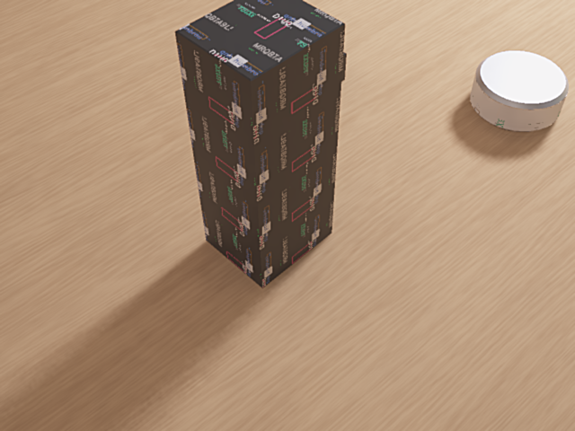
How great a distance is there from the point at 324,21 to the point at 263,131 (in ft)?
0.249

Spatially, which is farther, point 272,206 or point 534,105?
point 534,105

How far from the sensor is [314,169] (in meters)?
0.498

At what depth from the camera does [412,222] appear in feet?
1.923

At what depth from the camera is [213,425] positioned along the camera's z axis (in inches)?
18.54

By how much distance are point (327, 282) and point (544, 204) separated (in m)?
0.203

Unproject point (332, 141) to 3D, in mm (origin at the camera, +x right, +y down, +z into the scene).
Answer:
(32, -52, 495)

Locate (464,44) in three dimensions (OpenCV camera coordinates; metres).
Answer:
(0.187, -0.181, 0.747)

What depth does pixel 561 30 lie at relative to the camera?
76.3 cm

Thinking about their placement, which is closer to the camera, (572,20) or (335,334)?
(335,334)

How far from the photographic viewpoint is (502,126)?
2.141ft

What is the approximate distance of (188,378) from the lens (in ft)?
1.620

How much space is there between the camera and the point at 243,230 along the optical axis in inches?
20.00

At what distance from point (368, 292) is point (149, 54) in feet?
1.201

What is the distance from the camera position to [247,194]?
0.472 m

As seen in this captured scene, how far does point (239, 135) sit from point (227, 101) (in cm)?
2.4

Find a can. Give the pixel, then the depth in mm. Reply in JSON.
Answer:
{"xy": [518, 91], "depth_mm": 641}

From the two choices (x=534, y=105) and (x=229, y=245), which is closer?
(x=229, y=245)
